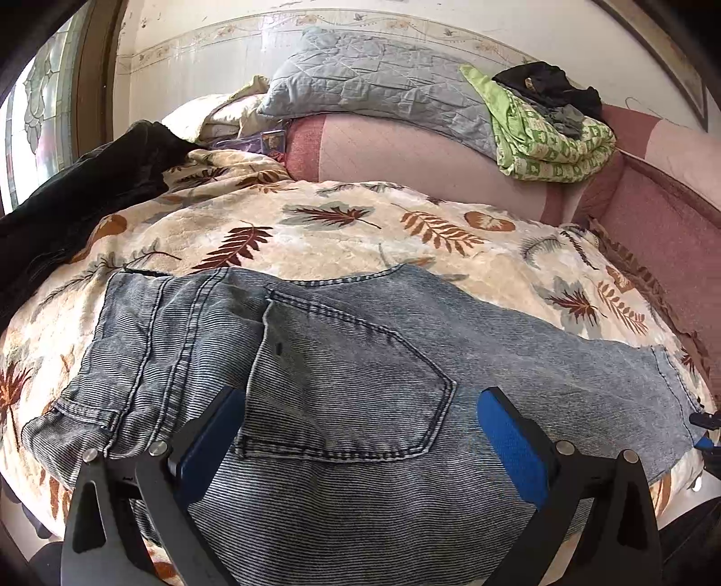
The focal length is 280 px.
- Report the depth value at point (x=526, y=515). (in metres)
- It's 0.100 metres away.
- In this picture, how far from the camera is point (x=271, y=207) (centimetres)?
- 41.2 centimetres from the camera.
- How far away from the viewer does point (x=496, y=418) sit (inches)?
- 3.5 inches.
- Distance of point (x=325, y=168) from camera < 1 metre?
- Yep
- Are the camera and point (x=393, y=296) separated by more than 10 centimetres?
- Yep
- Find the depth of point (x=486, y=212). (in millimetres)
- Roughly 573 millimetres.
